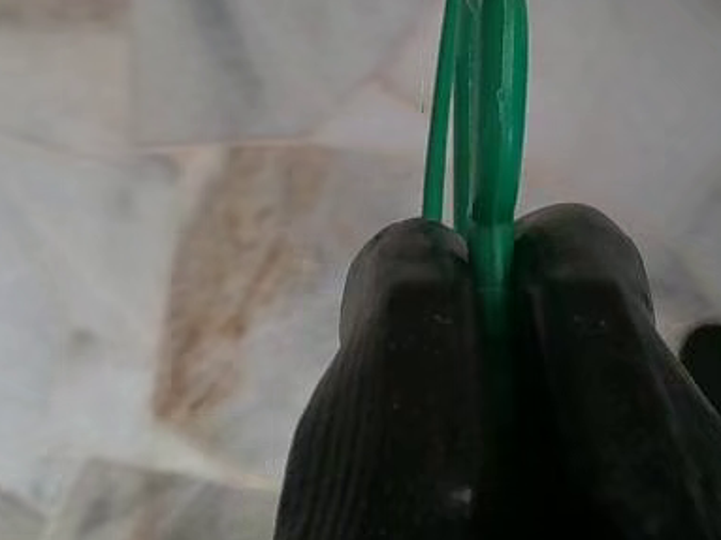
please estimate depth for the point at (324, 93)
~69.1 cm

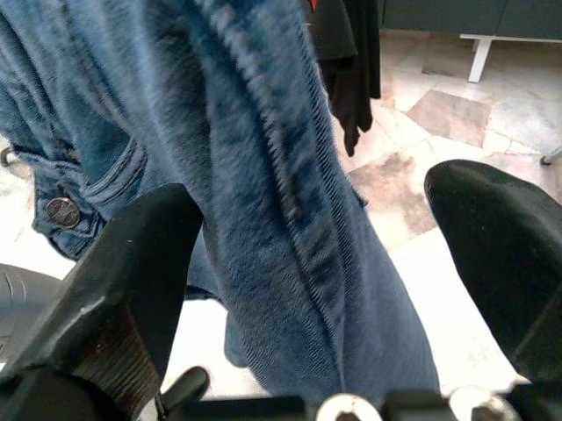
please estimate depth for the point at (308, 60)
~6.9 cm

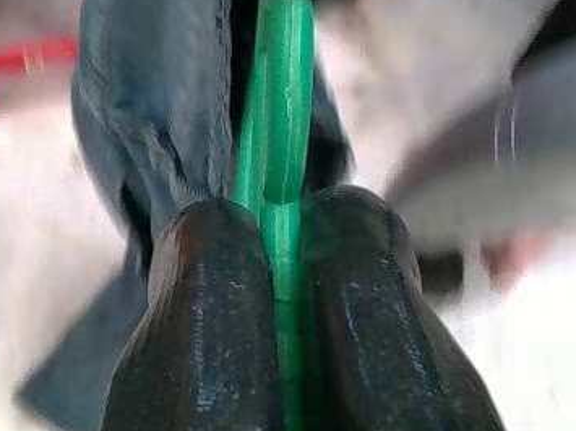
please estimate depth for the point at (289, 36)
~8.8 cm

